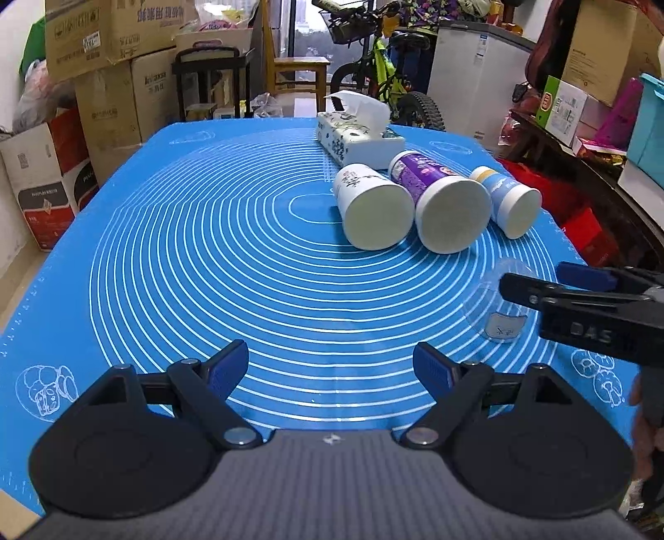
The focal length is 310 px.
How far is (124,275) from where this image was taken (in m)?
0.240

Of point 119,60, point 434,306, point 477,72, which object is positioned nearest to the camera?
point 434,306

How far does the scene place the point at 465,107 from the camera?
1.235 meters

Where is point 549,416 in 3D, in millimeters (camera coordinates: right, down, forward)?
(53, 35, 56)

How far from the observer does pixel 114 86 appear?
1.780 feet

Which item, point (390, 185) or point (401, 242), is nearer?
point (390, 185)

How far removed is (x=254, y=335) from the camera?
214 millimetres

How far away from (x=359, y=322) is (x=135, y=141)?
80.5 centimetres

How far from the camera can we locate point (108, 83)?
0.532 metres

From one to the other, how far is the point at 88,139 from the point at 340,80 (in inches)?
51.89

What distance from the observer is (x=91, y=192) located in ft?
2.531

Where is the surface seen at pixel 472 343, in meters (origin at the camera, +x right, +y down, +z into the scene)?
(0.109, 0.056, 0.221)

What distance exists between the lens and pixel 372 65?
4.003 feet

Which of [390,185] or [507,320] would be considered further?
[390,185]

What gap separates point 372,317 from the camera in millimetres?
234

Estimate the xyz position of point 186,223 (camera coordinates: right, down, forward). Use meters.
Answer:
(-0.156, -0.051, 0.299)

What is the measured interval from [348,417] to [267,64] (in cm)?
192.3

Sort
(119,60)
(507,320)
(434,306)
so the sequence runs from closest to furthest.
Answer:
1. (507,320)
2. (434,306)
3. (119,60)

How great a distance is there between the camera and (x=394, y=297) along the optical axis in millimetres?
250

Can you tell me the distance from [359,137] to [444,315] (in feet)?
0.835

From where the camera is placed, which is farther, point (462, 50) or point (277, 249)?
point (462, 50)

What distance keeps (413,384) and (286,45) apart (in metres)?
3.092

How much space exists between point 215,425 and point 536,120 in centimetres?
129.9
